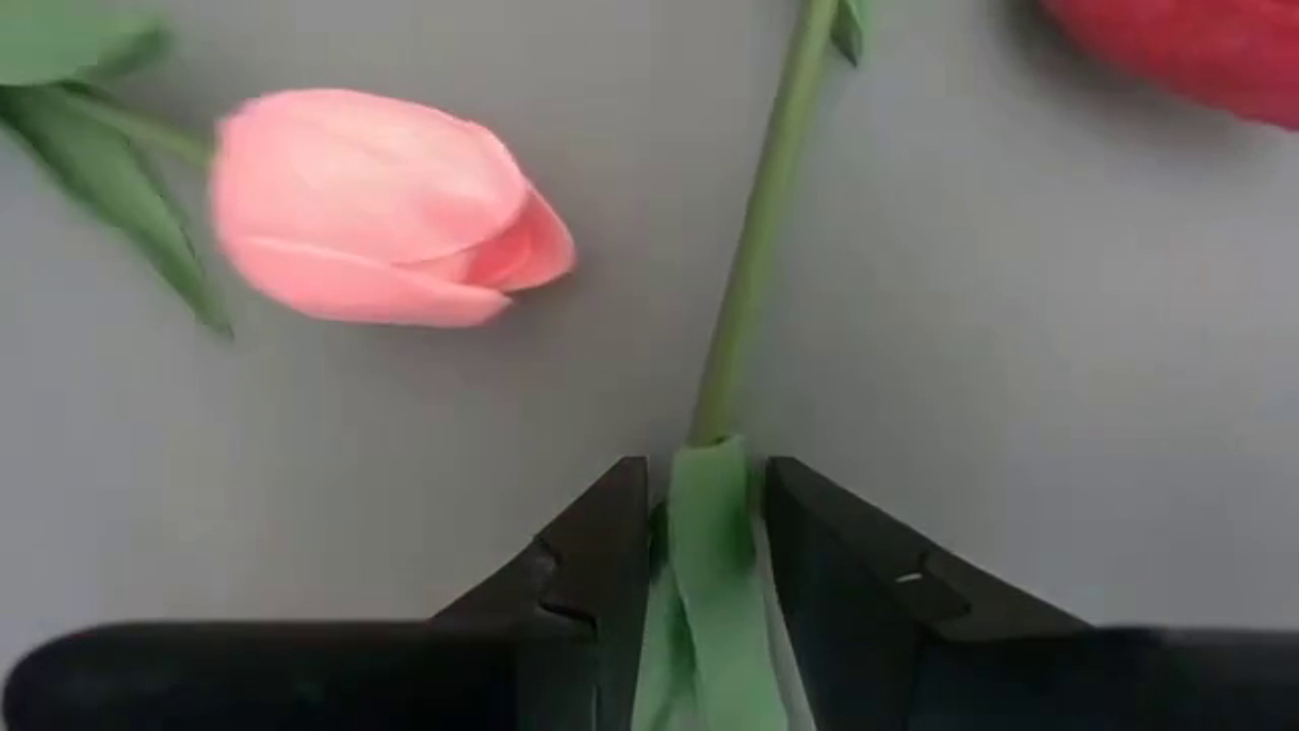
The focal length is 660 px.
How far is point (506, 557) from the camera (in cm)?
11.7
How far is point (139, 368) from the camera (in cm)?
12.7
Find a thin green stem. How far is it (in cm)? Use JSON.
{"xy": [808, 43], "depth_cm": 8.9}
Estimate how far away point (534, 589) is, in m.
0.06
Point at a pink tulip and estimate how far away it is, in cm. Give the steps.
Position in the image: (390, 224)
Edge pixels: (215, 198), (557, 217)
Span in pixels = sqrt((557 - 215)^2 + (217 - 198)^2) = 343 px
Actual span ≈ 4.6 cm
Depth = focal length * actual span / span in pixels = 660 * 4.6 / 343 = 8.9 cm
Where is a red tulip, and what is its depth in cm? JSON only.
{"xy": [1210, 47], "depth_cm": 6.8}
